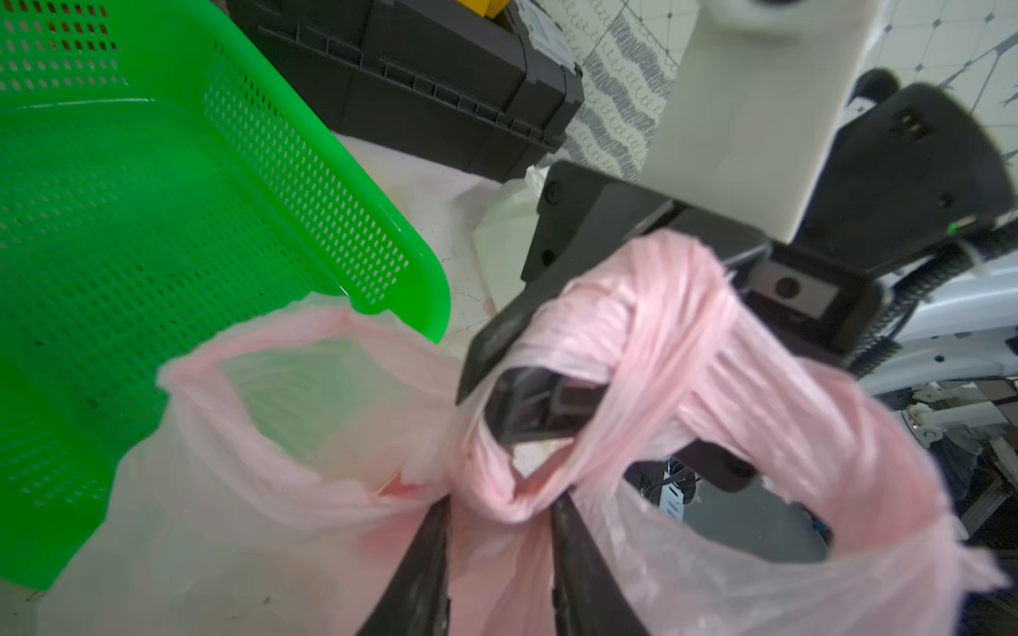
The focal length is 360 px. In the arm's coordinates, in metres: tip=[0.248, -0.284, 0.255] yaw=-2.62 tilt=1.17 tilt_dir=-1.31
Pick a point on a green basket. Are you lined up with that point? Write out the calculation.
Green basket: pixel (189, 206)
Going straight down, the gripper lands at: (334, 560)
Offset right in the image ≈ -0.184 m
Offset up in the image ≈ 0.236 m
Image right, in the arm's axes = (cos(yaw), sin(yaw)) = (cos(-2.62), sin(-2.62)) = (-0.867, -0.498)
Image up, in the arm's axes = (-sin(yaw), cos(yaw)) = (0.498, -0.867)
Move = offset right × image right + offset up × image up = -0.184 × (-0.867, -0.498) + 0.236 × (0.498, -0.867) = (0.277, -0.113) m
Target = tip + move = (0.248, -0.284) + (0.277, -0.113) = (0.525, -0.397) m
Length of the move = √(0.277² + (-0.113)²) = 0.299 m
Lined up (within 0.02 m)? 0.299 ≥ 0.02, so no
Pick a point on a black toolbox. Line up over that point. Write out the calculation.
Black toolbox: pixel (419, 78)
Going straight down, the gripper lands at: (334, 560)
Offset right in the image ≈ -0.040 m, ignoring height (the point only appears right of the landing spot because of the viewpoint)
Offset up in the image ≈ 0.420 m
Image right, in the arm's axes = (cos(yaw), sin(yaw)) = (cos(-2.62), sin(-2.62)) = (-0.867, -0.498)
Image up, in the arm's axes = (-sin(yaw), cos(yaw)) = (0.498, -0.867)
Move = offset right × image right + offset up × image up = -0.040 × (-0.867, -0.498) + 0.420 × (0.498, -0.867) = (0.244, -0.344) m
Target = tip + move = (0.248, -0.284) + (0.244, -0.344) = (0.492, -0.628) m
Length of the move = √(0.244² + (-0.344)²) = 0.422 m
Lined up already (within 0.02 m)? 0.422 ≥ 0.02, so no
